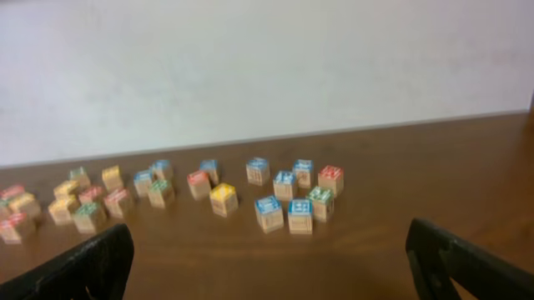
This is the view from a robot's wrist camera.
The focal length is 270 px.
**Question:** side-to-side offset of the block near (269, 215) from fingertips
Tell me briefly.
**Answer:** Roughly 0.006 m to the right.

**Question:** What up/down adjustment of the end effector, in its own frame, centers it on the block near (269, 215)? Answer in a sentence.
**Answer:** It's 0.156 m down.

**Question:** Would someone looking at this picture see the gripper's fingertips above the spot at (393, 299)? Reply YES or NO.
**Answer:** YES.

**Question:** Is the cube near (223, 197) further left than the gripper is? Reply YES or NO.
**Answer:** YES

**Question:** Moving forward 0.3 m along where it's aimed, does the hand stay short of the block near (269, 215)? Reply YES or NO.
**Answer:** NO

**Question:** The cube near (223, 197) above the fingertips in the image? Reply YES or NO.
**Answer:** YES.

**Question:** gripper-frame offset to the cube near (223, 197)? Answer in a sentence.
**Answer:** Move the gripper 0.062 m to the left, 0.159 m down and 0.260 m forward.

